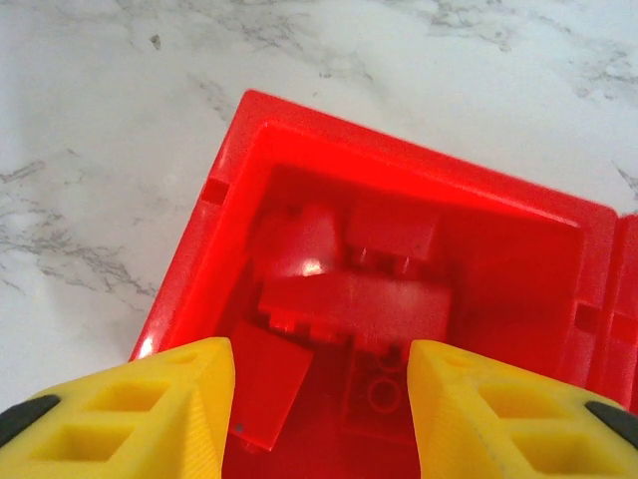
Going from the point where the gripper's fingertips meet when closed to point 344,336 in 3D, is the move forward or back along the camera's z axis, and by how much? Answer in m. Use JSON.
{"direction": "forward", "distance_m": 0.050}

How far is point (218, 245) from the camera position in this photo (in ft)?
0.387

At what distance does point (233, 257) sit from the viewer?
13.7cm

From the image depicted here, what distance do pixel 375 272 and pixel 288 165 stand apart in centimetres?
5.0

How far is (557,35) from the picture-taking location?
21.6 cm

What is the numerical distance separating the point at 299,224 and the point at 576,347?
9.5cm

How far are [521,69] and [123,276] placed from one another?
0.235m

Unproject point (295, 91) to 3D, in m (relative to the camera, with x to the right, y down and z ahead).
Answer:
(-0.012, -0.078, 0.207)

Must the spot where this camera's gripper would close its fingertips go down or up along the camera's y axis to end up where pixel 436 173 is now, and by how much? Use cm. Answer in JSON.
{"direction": "up", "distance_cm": 4.9}

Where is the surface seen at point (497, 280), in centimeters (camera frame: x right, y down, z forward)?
(6.5, 1.6, 14.1)

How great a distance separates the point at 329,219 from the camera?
14.8 cm

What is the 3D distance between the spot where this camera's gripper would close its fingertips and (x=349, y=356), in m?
0.069

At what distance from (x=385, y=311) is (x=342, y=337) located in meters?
0.019

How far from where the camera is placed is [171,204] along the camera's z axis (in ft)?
0.638

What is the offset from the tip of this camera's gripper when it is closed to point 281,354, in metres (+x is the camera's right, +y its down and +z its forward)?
(-0.014, 0.014, 0.051)

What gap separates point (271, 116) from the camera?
0.395 feet

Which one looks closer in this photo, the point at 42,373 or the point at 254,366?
the point at 254,366

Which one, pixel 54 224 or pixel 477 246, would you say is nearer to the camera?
pixel 477 246

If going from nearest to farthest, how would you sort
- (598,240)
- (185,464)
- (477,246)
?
(185,464) → (598,240) → (477,246)

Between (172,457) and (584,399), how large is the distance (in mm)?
68

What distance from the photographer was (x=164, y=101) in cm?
20.5

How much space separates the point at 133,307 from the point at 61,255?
4.5 centimetres

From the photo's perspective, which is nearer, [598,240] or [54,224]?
[598,240]

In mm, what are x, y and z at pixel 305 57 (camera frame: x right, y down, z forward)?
(-7, -98, 211)

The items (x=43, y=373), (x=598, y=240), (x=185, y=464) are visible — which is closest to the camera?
(x=185, y=464)

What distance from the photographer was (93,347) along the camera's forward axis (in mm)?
180

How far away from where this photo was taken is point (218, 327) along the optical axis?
0.143 metres
